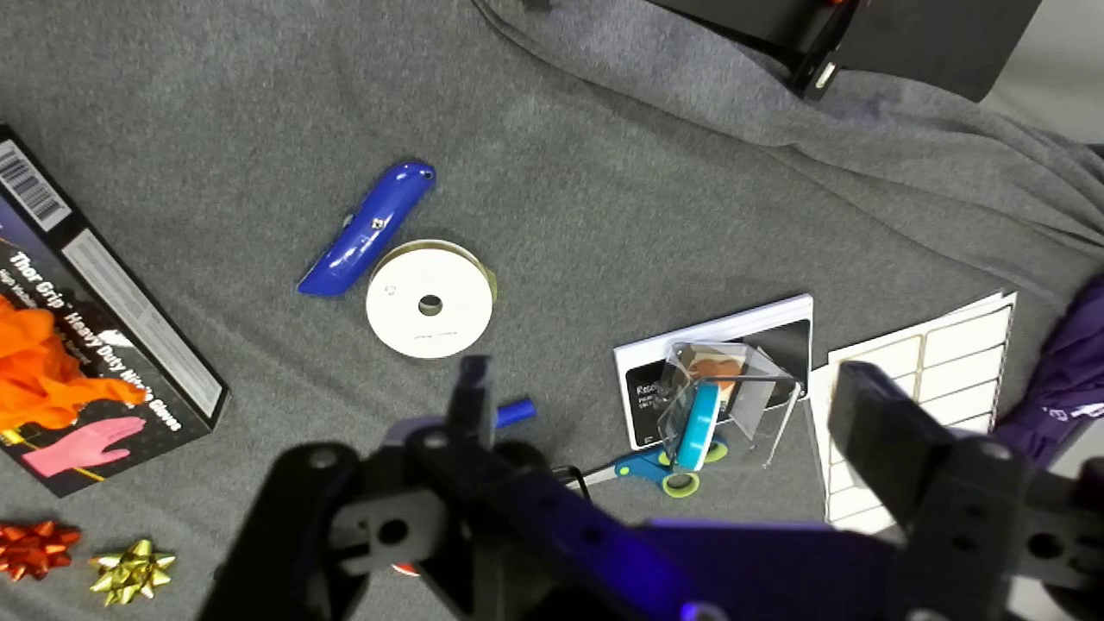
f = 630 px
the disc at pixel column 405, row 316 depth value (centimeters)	52
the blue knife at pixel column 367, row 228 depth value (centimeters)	48
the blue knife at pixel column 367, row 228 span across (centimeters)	3
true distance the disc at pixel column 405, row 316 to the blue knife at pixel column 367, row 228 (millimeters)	78
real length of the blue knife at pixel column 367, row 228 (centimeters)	14
